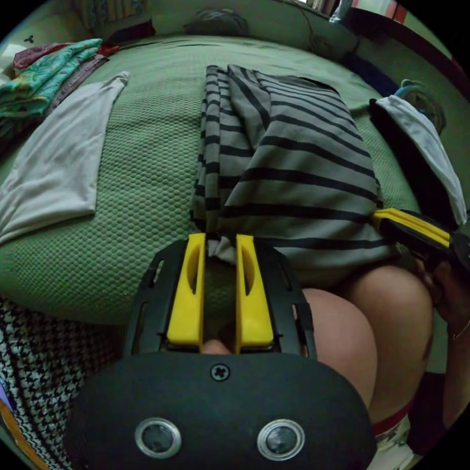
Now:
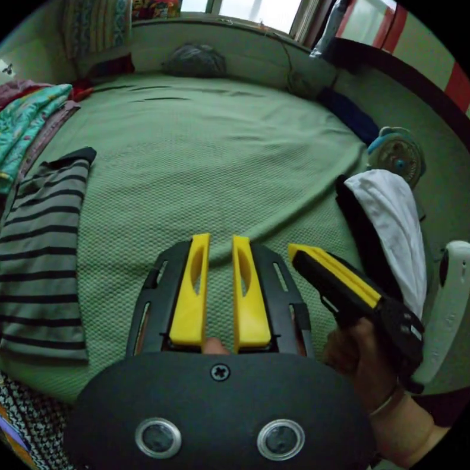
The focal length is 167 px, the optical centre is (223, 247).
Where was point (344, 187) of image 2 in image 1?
[376, 106]
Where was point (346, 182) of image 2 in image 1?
[377, 102]
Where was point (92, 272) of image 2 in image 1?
[146, 126]
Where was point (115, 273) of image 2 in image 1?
[174, 122]
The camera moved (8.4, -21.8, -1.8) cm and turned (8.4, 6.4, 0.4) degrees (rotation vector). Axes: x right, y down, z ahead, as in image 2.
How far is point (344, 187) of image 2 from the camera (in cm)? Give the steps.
In image 1: (376, 106)
Lens distortion: too large to triangulate
Estimated depth ≈ 39.1 cm
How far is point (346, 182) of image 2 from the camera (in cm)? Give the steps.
In image 1: (377, 102)
Lens distortion: too large to triangulate
Estimated depth ≈ 38.2 cm
